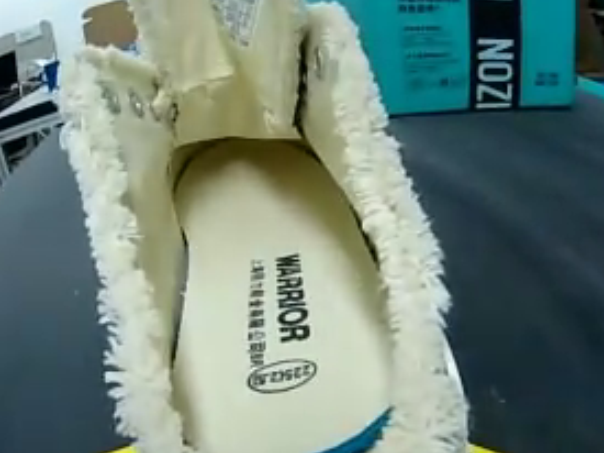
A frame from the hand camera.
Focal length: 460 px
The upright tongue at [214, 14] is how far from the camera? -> 14.4 cm
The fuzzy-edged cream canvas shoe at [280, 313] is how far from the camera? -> 10.1 cm
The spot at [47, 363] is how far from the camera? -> 15.5 cm
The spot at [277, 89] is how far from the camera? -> 12.7 cm
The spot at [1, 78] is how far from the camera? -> 233.2 cm
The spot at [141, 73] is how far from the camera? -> 12.4 cm
